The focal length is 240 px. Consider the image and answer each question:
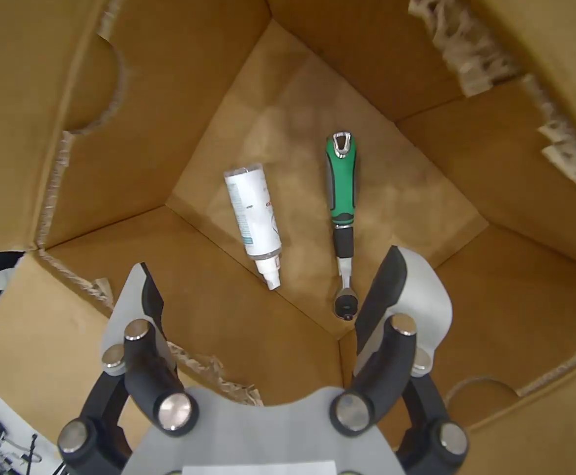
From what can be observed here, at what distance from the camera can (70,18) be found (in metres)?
0.09

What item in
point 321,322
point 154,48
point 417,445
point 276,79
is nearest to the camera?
point 417,445

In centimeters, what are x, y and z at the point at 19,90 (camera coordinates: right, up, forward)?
(-12.1, 6.7, 8.9)

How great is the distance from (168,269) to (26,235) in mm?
106

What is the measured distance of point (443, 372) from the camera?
187mm

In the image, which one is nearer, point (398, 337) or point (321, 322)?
point (398, 337)

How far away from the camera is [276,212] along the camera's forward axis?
10.64 inches

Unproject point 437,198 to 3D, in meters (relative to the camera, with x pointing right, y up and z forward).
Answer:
(0.150, 0.038, 0.244)

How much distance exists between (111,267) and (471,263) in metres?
0.32

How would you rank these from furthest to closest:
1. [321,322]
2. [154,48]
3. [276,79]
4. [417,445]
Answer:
[321,322]
[276,79]
[154,48]
[417,445]

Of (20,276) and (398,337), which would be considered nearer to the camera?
(398,337)

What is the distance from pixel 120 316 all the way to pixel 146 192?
176 mm

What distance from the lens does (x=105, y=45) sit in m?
0.10

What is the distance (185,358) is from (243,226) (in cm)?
12.7

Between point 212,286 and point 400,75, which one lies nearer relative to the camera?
point 400,75

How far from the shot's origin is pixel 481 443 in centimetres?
14.2

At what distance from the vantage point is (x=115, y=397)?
6.9cm

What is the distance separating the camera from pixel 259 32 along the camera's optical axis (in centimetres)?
20.5

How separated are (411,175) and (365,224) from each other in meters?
0.07

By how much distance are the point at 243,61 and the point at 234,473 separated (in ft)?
0.90

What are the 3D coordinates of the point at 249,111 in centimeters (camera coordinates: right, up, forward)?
(-4.1, 12.6, 23.4)

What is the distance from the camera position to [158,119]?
0.17 metres

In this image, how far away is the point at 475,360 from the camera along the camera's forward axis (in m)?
0.17
